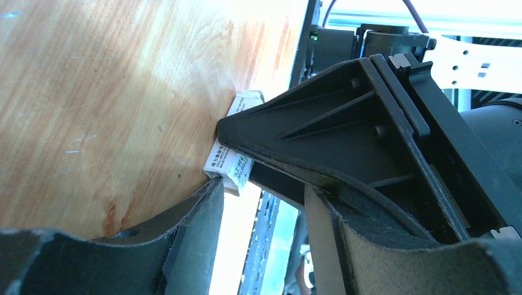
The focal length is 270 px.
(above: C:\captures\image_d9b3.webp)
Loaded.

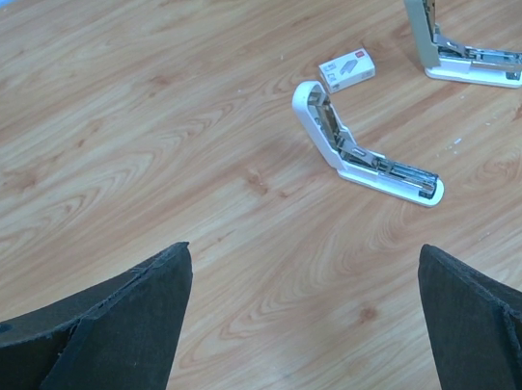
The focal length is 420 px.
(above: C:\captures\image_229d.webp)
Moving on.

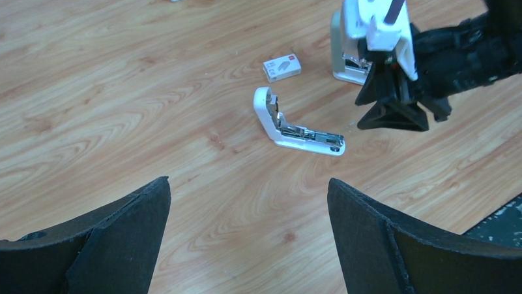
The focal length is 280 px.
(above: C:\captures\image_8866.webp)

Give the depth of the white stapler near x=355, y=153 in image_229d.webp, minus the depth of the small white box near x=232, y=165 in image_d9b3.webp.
24.4 cm
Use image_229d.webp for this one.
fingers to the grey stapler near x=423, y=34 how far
~33.3 cm
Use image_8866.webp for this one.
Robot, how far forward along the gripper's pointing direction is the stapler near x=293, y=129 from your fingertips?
~18.7 cm
